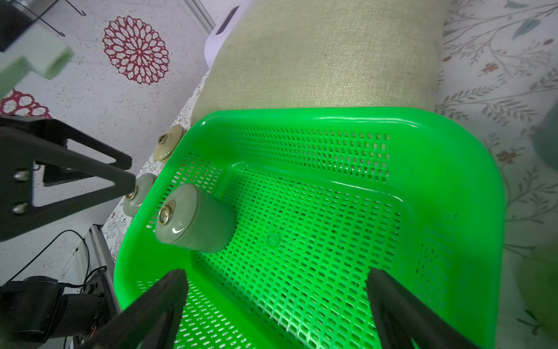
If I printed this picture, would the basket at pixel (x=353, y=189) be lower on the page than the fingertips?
No.
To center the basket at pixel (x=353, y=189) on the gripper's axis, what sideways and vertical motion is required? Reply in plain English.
To center the basket at pixel (x=353, y=189) on the tool axis, the gripper moves 9.6 centimeters right and 4.3 centimeters down.
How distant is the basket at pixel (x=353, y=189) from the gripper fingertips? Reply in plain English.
The gap from the gripper tips to the basket is around 18.3 centimeters.
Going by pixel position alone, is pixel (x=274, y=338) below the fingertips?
Yes.
